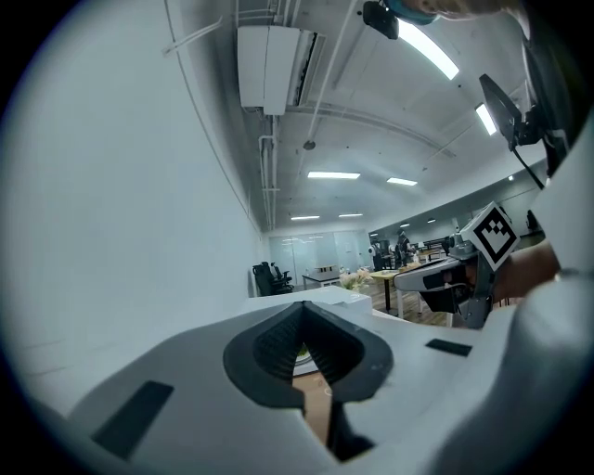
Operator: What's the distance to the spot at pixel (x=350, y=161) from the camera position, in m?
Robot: 3.381
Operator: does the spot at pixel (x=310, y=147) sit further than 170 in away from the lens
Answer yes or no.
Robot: no
